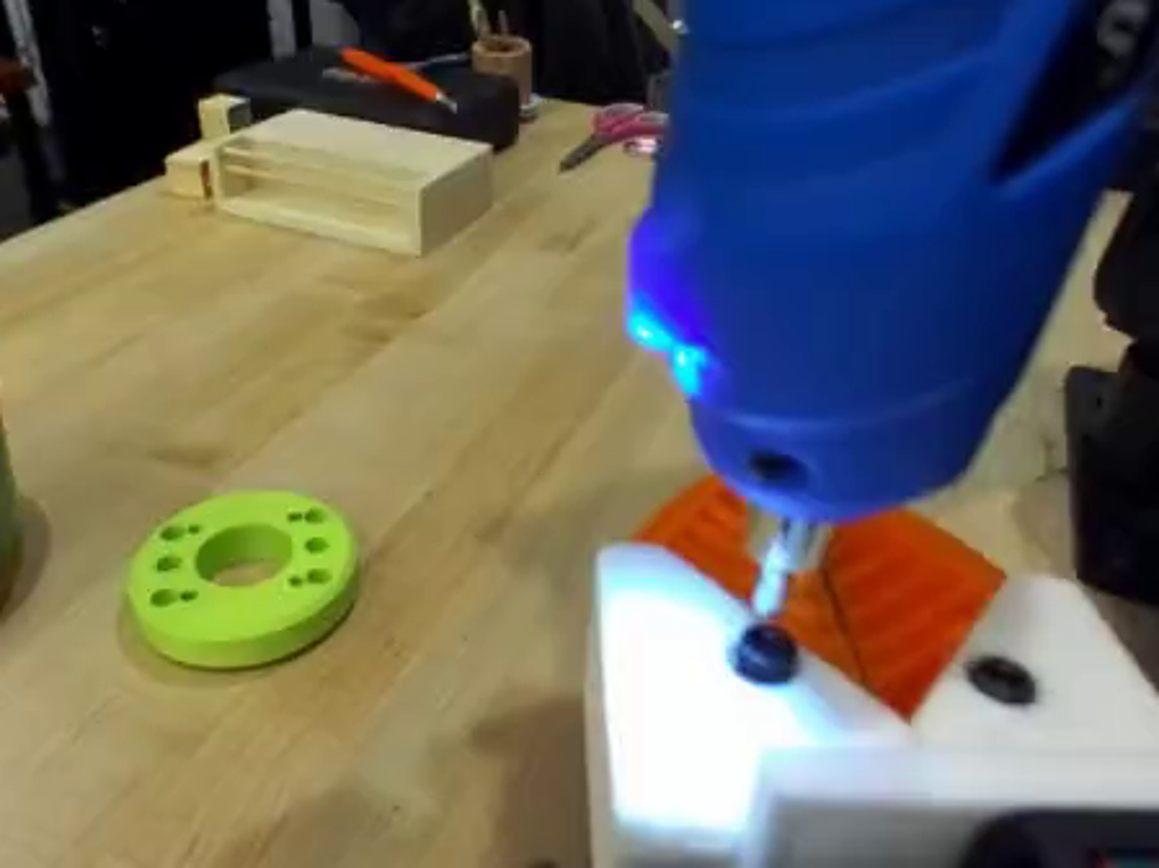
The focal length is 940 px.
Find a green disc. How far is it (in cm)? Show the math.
Location: (241, 585)
Edge pixels: (127, 588), (353, 573)
Apparent span = √((353 - 127)² + (588 - 573)²) = 226 px
Real span ≈ 8.5 cm
Depth = focal length · real span / apparent span = 940 · 8.5 / 226 = 35.4 cm
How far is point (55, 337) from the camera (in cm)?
55.5
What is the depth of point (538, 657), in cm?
36.6
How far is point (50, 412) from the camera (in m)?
0.491
